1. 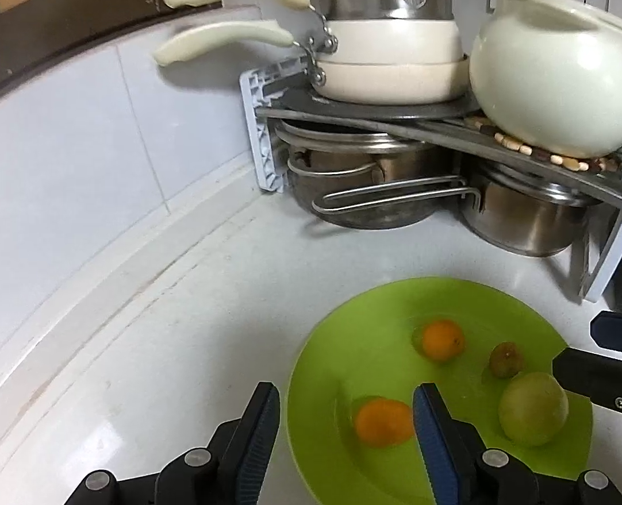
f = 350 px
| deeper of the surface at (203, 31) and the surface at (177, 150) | the surface at (177, 150) |
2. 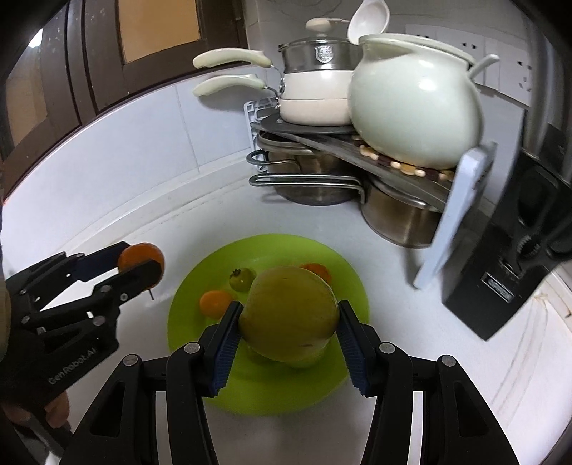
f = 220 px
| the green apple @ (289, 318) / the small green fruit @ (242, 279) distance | 15.7 centimetres |
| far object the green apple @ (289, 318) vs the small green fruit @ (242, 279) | the small green fruit |
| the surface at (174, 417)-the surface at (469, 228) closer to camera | the surface at (174, 417) |
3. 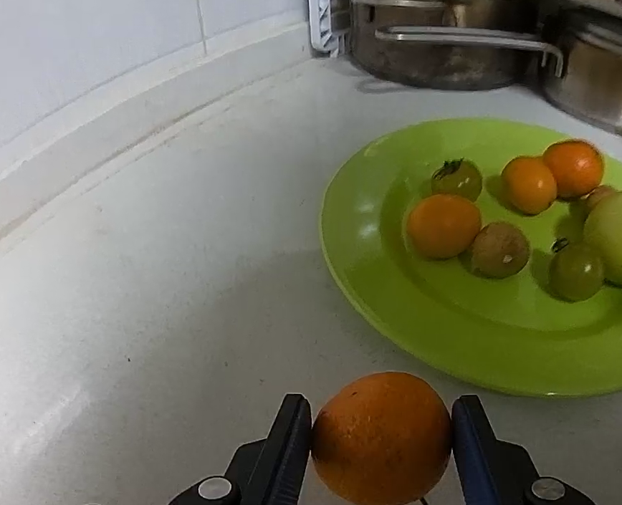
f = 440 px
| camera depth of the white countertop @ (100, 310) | 22.9 centimetres |
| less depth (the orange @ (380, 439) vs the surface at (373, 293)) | the orange @ (380, 439) |
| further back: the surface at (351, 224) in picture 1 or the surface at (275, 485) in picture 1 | the surface at (351, 224) in picture 1 |
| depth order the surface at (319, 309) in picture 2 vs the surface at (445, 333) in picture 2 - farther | the surface at (445, 333) in picture 2 |
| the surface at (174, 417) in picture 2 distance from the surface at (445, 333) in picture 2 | 25.5 centimetres |
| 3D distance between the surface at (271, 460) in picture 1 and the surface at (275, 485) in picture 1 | 1.9 centimetres |
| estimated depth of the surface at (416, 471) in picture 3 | 9.8 centimetres |
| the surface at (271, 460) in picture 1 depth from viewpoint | 20.5 centimetres |
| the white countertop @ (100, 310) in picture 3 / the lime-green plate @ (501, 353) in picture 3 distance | 20.8 centimetres |
